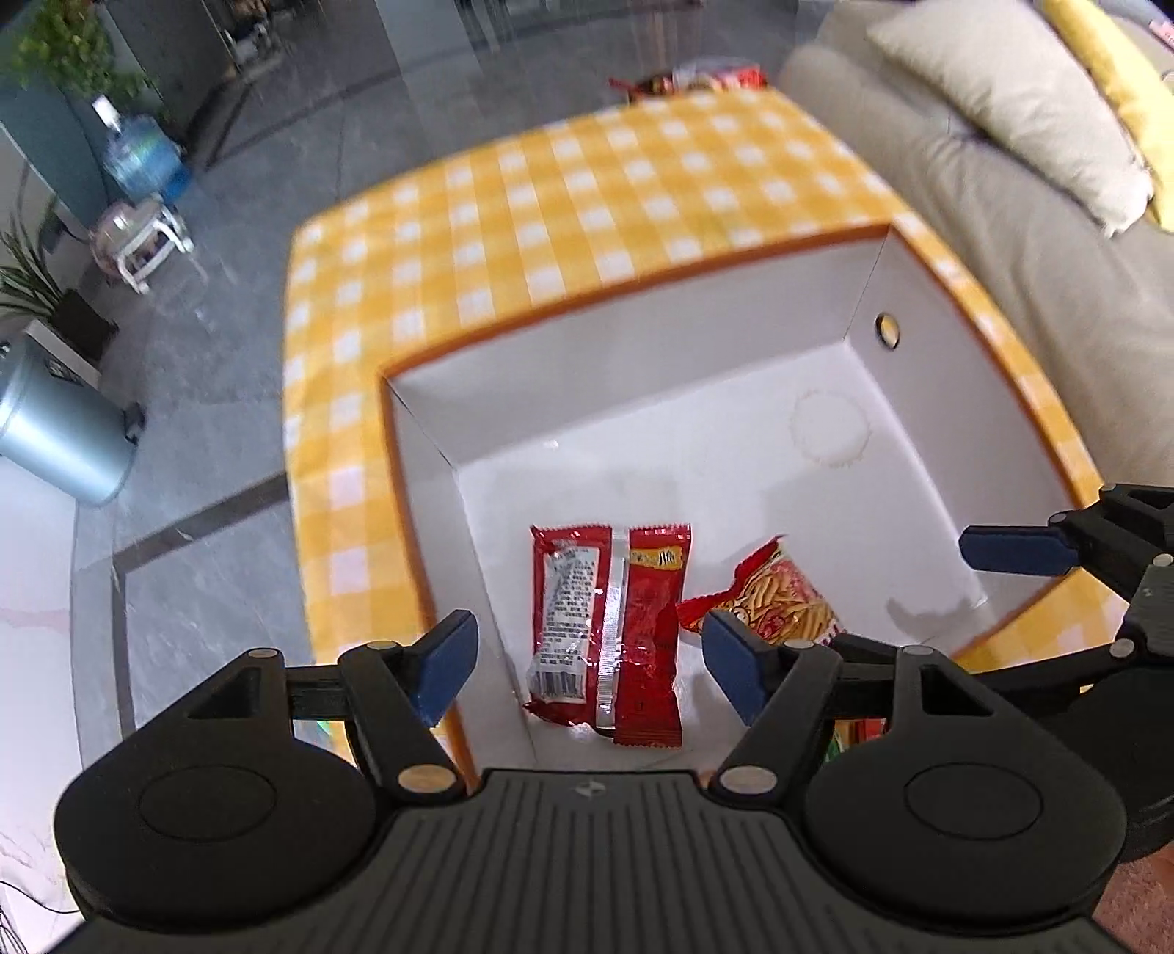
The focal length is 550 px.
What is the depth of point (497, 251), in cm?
41.0
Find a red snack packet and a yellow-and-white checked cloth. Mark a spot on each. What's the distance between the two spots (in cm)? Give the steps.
Red snack packet: at (605, 588), depth ≈ 27.5 cm
Yellow-and-white checked cloth: at (560, 213), depth ≈ 41.9 cm
Offset in the image plane ≈ 28.4 cm
Depth offset = 41.9 − 27.5 = 14.4 cm
Total distance = √(offset in the image plane² + depth offset²) = √(28.4² + 14.4²) = 31.8 cm
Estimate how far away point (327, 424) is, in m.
0.366
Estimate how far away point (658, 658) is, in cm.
25.8
